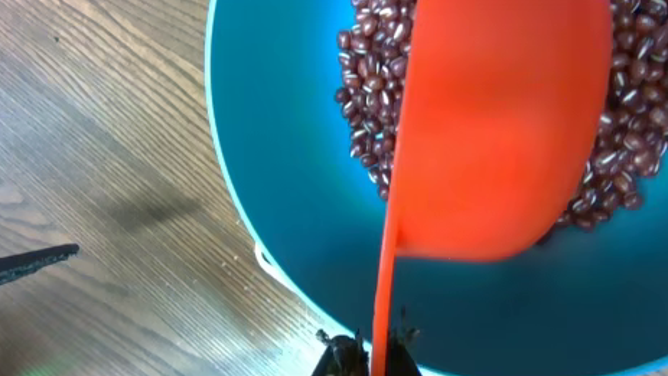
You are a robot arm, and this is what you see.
I need to know if the spot at pixel column 119, row 43 is closer than 10 cm to the camera. -> No.
Which is farther away in this picture, the spot at pixel column 661, row 163 or the spot at pixel column 354, row 159? -> The spot at pixel column 354, row 159.
In three-dimensional space, how far apart are the spot at pixel column 297, row 347 and the spot at pixel column 354, row 159? [cm] -> 14.3 cm.
